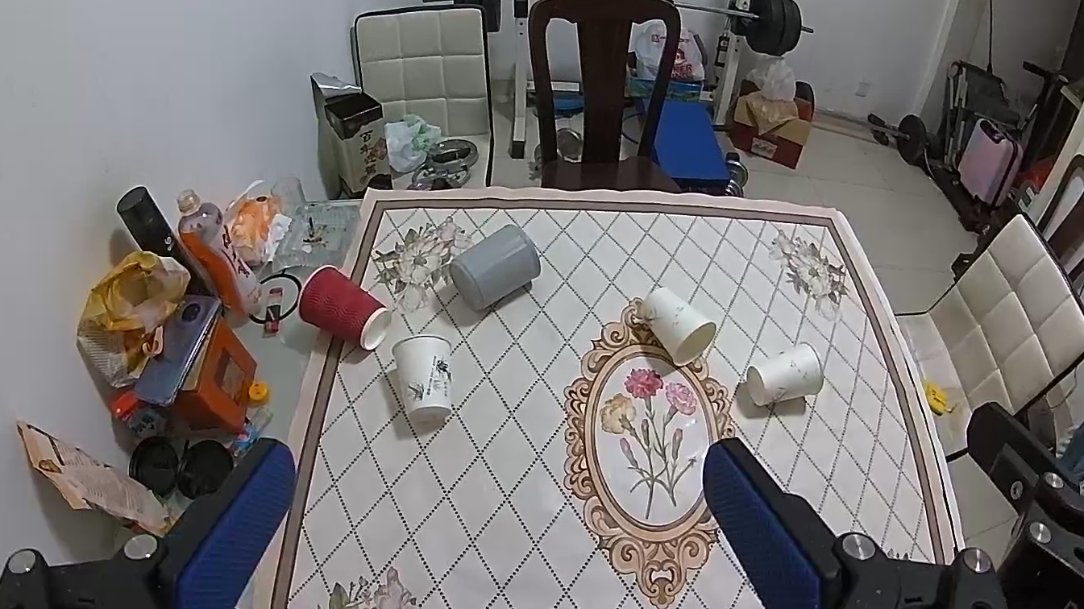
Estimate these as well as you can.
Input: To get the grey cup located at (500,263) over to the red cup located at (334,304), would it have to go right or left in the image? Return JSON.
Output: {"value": "left"}
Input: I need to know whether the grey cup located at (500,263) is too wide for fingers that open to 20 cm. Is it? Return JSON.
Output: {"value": false}
